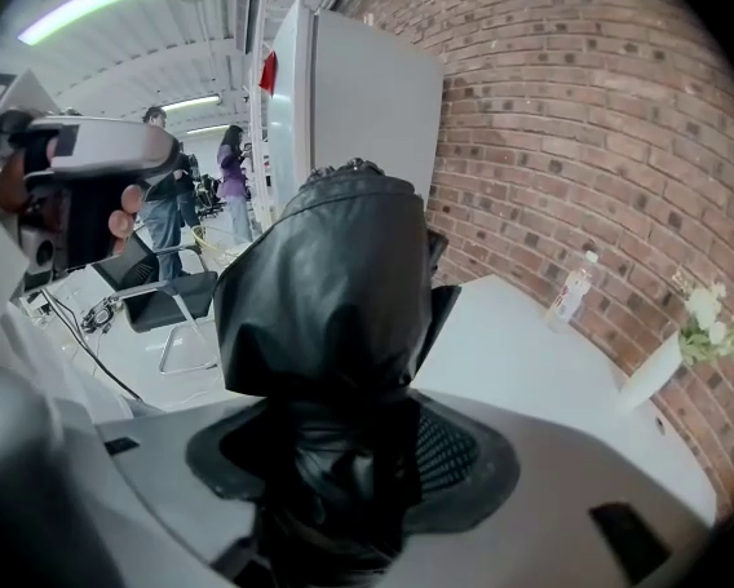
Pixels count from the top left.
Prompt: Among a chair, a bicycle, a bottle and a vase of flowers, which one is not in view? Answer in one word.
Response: Bicycle

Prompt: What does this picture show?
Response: A wide-angle indoor view shows a black-covered object in the foreground, a white table with a bottle and flowers beside a wall, and people standing near a chair in the background.

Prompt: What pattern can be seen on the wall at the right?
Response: The wall has rows of reddish-brown bricks, some of them darker, separated by pale mortar lines.

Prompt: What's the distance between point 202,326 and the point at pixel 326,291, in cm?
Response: 166.6 cm

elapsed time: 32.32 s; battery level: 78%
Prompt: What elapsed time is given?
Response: 32.32 s

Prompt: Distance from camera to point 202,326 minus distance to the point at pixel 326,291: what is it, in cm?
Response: 110.7 cm

